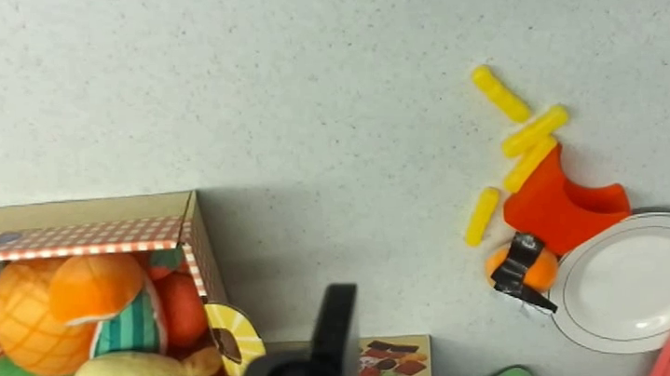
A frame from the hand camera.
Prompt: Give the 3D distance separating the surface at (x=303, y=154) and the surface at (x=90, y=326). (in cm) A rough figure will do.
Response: ~20 cm

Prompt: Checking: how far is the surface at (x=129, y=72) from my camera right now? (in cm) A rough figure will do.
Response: ~50 cm

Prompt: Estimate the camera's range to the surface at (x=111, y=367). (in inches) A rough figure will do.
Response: ~19 in

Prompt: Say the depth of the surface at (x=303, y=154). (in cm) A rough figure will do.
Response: ~52 cm

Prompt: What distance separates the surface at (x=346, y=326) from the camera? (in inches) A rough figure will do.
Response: ~5 in

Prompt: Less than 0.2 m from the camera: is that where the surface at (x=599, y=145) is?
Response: No

